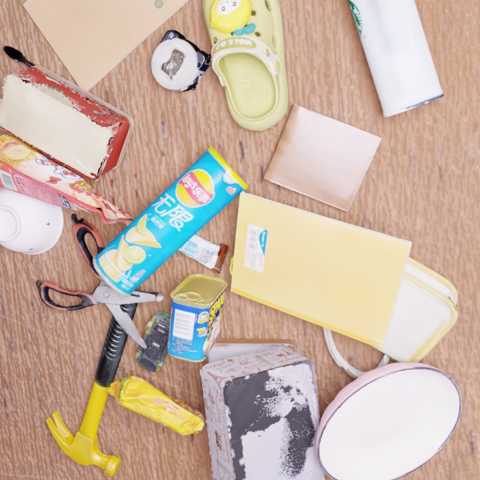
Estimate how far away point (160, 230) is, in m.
0.74
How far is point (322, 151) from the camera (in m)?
0.74
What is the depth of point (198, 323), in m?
0.78
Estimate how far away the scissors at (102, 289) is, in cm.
86.6
